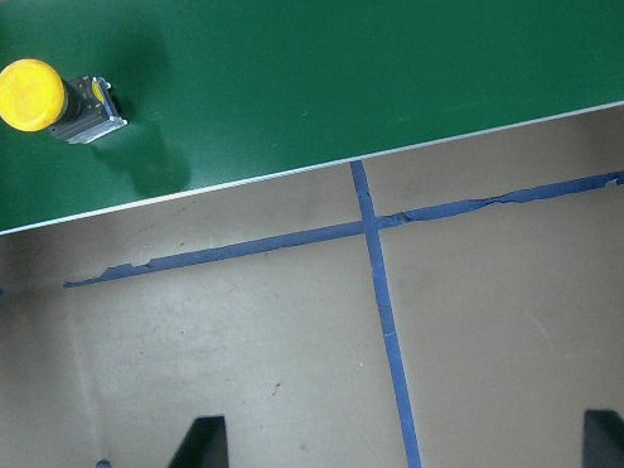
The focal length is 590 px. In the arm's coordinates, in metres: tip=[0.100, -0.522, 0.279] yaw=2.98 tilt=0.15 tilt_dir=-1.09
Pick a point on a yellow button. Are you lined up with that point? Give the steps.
Yellow button: pixel (29, 88)
Spot straight below the gripper: (409, 292)
Error right in the image: about -0.199 m
Error up in the image: about 0.131 m
Image right, in the arm's axes = (cos(yaw), sin(yaw)) = (cos(2.98), sin(2.98)) = (-0.987, 0.161)
Image up, in the arm's axes = (-sin(yaw), cos(yaw)) = (-0.161, -0.987)
Move = error right * image right + error up * image up = -0.199 * (-0.987, 0.161) + 0.131 * (-0.161, -0.987) = (0.175, -0.161) m
Target = tip + move = (0.100, -0.522) + (0.175, -0.161) = (0.275, -0.683) m
Distance to move = sqrt(0.175^2 + (-0.161)^2) = 0.238 m
Lined up (within 0.02 m)? 0.238 >= 0.02, so no
